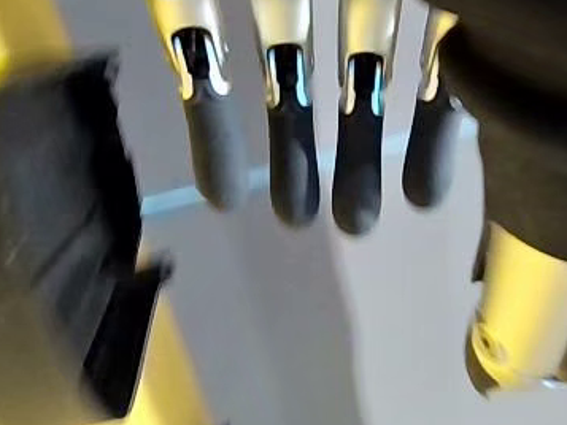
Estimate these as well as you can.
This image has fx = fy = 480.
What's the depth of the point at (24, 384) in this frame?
About 17.2 cm.
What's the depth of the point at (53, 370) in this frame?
About 17.2 cm.
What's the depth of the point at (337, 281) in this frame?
About 87.1 cm.
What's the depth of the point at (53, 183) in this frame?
About 25.1 cm.
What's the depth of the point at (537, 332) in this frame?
About 9.9 cm.
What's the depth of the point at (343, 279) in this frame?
About 87.3 cm.
